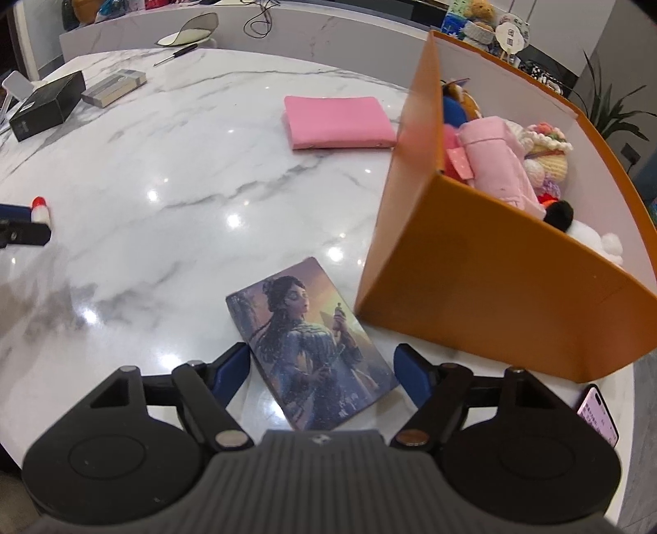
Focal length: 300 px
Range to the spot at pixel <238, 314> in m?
Roughly 0.163 m.

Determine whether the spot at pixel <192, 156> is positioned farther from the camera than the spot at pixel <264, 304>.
Yes.

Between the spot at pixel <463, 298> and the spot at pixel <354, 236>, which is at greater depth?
The spot at pixel <354, 236>.

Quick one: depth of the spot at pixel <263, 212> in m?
Roughly 0.225 m.

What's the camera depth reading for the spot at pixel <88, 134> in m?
Roughly 0.261 m.

